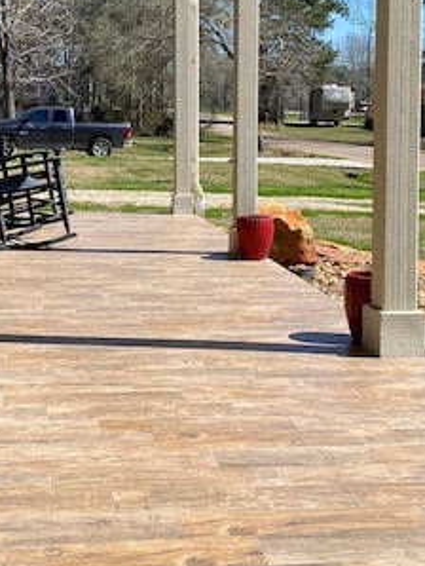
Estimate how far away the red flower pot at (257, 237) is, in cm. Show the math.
Edge pixels: (254, 214), (254, 260)
Real size ≈ 29.3 cm
Size in the image = 260 - 214 = 46 px
Focal length ≈ 890 px
Depth = focal length × real size / size in the image = 890 × 29.3 / 46 = 566.9 cm
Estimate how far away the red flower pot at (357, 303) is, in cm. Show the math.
Edge pixels: (358, 270), (355, 345)
Real size ≈ 30.9 cm
Size in the image = √((358 - 355)² + (345 - 270)²) = 75 px
Depth = focal length × real size / size in the image = 890 × 30.9 / 75 = 366.7 cm
